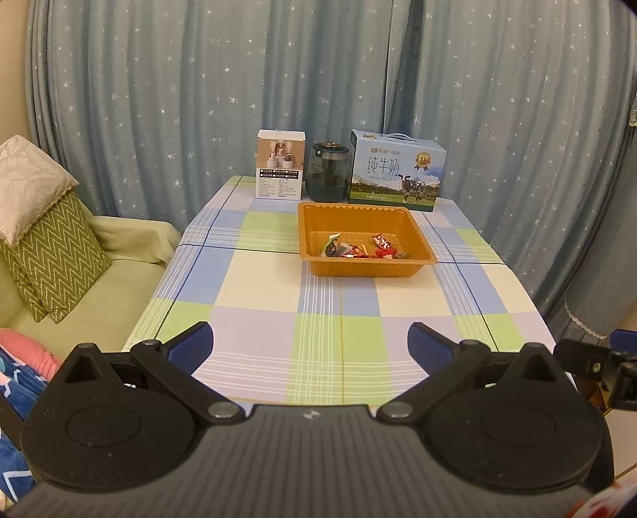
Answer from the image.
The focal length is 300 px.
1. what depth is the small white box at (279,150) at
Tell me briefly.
The depth of the small white box at (279,150) is 78.0 centimetres.
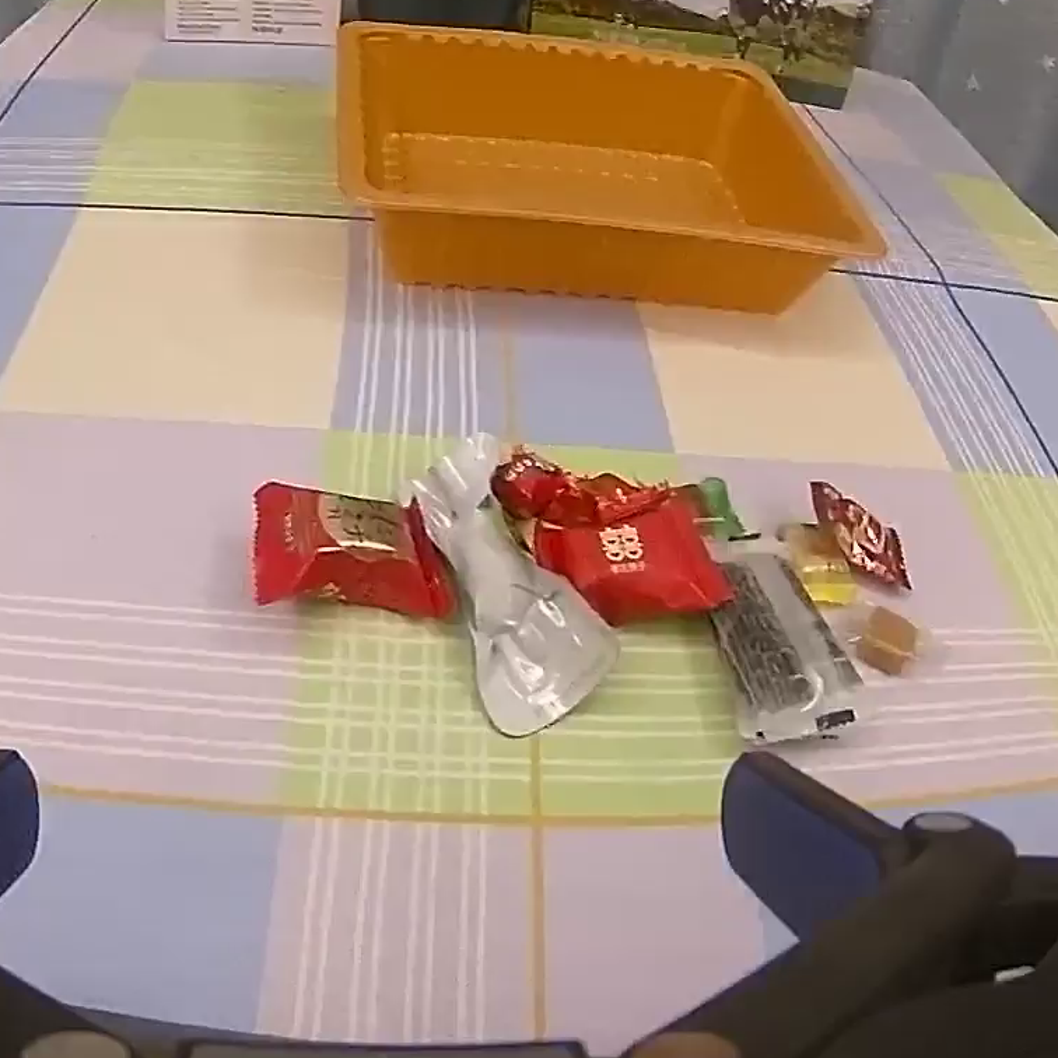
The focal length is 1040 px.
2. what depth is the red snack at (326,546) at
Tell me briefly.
The depth of the red snack at (326,546) is 33.9 centimetres.
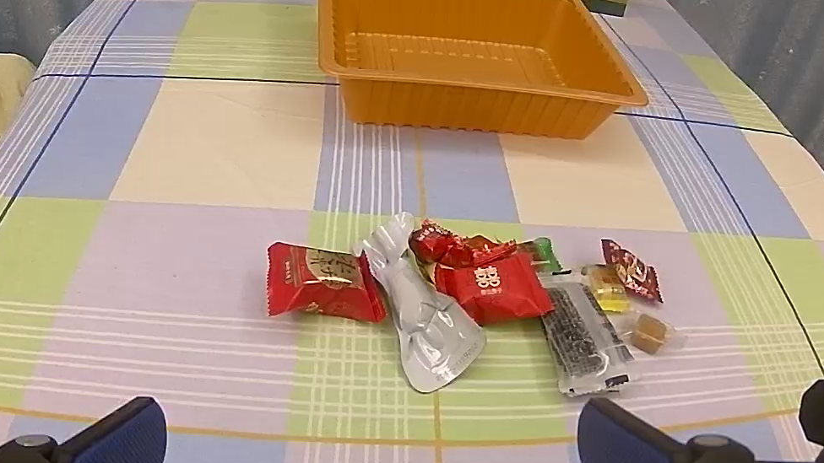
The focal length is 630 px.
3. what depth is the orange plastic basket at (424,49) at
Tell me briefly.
The depth of the orange plastic basket at (424,49) is 61.2 centimetres.
